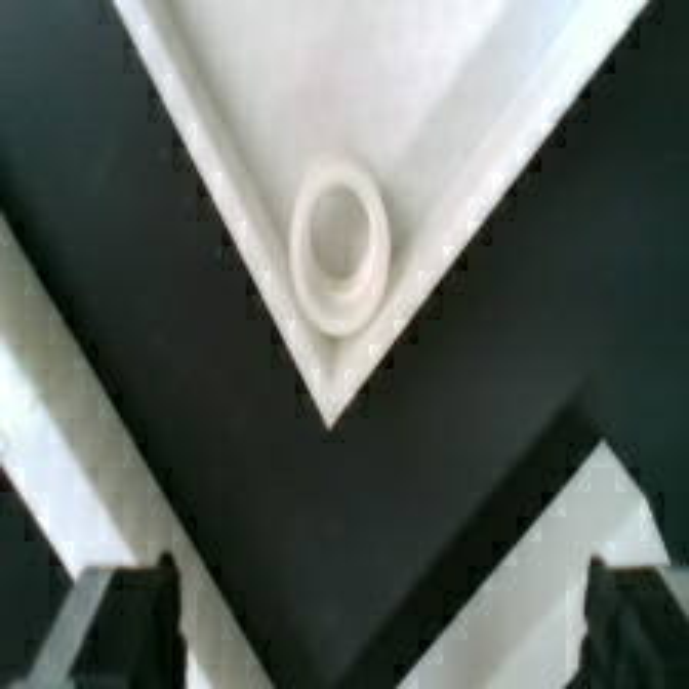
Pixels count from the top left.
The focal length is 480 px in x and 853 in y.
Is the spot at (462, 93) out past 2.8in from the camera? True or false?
True
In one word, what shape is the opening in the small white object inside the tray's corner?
Oval
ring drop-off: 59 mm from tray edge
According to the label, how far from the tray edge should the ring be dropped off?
59 mm
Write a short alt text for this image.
White ring in a white tray's corner
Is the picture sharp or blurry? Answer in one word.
Blurry
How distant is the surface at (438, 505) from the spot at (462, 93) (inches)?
3.7in
